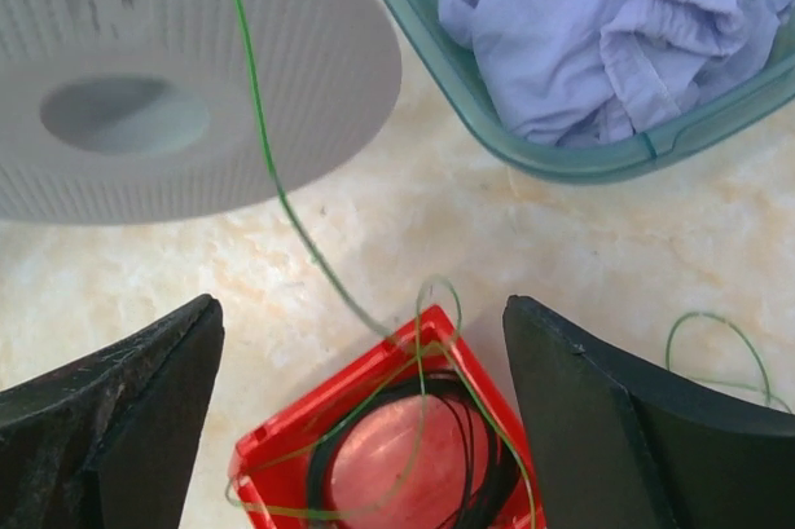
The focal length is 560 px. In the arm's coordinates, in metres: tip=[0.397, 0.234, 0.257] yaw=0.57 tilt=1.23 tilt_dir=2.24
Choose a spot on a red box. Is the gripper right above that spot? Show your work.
Red box: pixel (272, 485)
Where the gripper would land: (450, 368)
Gap right in the picture ≈ -0.123 m
Gap up in the picture ≈ -0.064 m
Picture right, in the arm's axes = (cos(yaw), sin(yaw)) = (cos(0.57), sin(0.57)) = (0.842, 0.540)
Picture up, in the arm's axes = (-sin(yaw), cos(yaw)) = (-0.540, 0.842)
Move = gap right · picture right + gap up · picture up = -0.123 · (0.842, 0.540) + (-0.064) · (-0.540, 0.842) = (-0.069, -0.120) m
Target = tip + move = (0.397, 0.234) + (-0.069, -0.120) = (0.328, 0.114) m
Length of the move = √((-0.069)² + (-0.120)²) = 0.138 m
Lined up (within 0.02 m)? 0.138 ≥ 0.02, so no
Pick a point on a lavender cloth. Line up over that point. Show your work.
Lavender cloth: pixel (615, 18)
Where the gripper would land: (450, 368)
Gap right in the picture ≈ 0.109 m
Gap up in the picture ≈ 0.202 m
Picture right, in the arm's axes = (cos(yaw), sin(yaw)) = (cos(0.57), sin(0.57)) = (0.842, 0.540)
Picture up, in the arm's axes = (-sin(yaw), cos(yaw)) = (-0.540, 0.842)
Move = gap right · picture right + gap up · picture up = 0.109 · (0.842, 0.540) + 0.202 · (-0.540, 0.842) = (-0.017, 0.229) m
Target = tip + move = (0.397, 0.234) + (-0.017, 0.229) = (0.380, 0.463) m
Length of the move = √((-0.017)² + 0.229²) = 0.230 m
Lined up before moving (within 0.02 m)? 0.230 ≥ 0.02, so no
